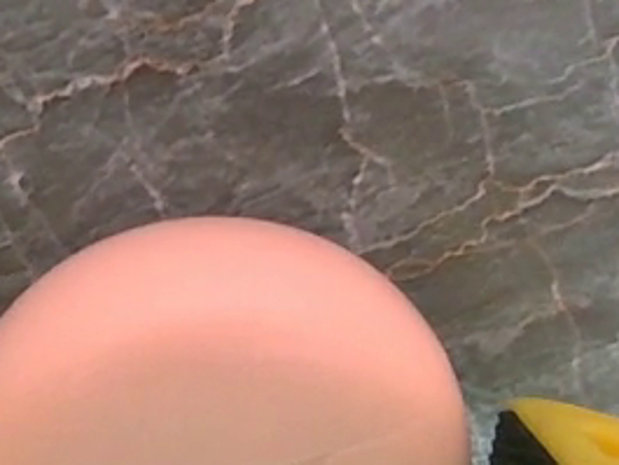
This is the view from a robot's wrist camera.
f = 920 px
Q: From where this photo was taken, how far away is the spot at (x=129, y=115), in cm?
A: about 8.7 cm
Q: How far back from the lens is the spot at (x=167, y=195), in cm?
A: about 9.1 cm
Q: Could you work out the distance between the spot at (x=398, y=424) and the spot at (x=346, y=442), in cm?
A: about 0.5 cm
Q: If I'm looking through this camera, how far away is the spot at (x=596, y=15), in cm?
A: about 9.0 cm
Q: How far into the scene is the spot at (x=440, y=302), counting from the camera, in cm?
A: about 10.1 cm
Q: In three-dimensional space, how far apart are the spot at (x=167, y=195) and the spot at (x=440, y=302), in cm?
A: about 3.2 cm
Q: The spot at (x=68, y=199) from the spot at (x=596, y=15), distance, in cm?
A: about 5.5 cm
